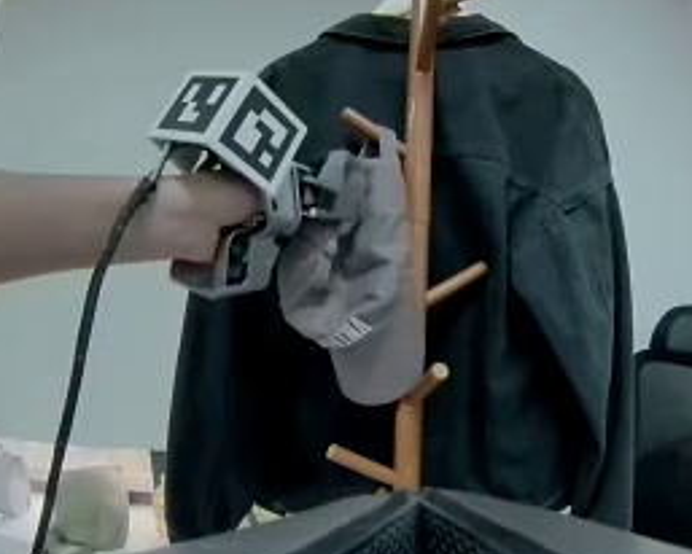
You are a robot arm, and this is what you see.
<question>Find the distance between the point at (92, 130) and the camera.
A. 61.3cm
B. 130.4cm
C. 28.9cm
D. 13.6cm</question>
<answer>B</answer>
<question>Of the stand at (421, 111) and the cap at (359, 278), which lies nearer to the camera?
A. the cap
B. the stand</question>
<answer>A</answer>
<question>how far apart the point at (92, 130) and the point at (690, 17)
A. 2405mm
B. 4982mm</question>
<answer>A</answer>
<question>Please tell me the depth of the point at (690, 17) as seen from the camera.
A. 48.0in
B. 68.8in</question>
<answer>A</answer>
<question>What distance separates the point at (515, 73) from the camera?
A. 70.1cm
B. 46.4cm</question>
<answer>B</answer>
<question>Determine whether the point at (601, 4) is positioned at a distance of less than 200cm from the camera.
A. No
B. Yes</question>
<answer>B</answer>
